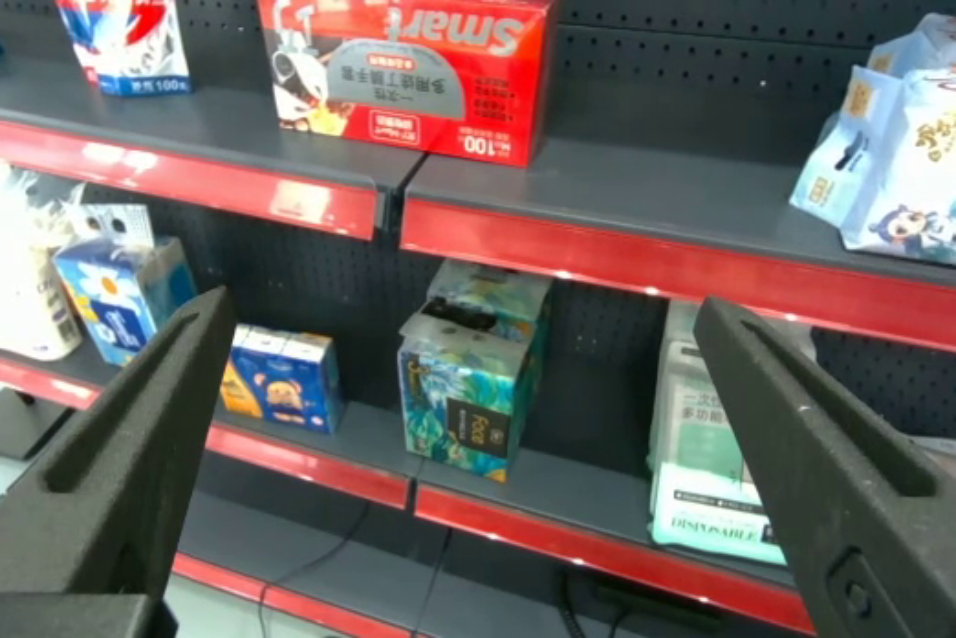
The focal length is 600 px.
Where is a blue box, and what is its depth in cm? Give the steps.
Pixel: (129, 283)
Opposite edges: (79, 314), (185, 260)
Size in the image = √((185 − 79)² + (314 − 260)²) = 119 px
True size ≈ 15.1 cm
Depth = focal length × true size / size in the image = 600 × 15.1 / 119 = 76.1 cm
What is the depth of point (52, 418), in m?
1.280
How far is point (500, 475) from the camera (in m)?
0.716
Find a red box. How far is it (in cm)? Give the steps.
Pixel: (414, 74)
Opposite edges: (275, 83), (544, 83)
Size in the image = 544 − 275 = 269 px
True size ≈ 22.9 cm
Depth = focal length × true size / size in the image = 600 × 22.9 / 269 = 51.1 cm
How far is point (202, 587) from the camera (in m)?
1.049
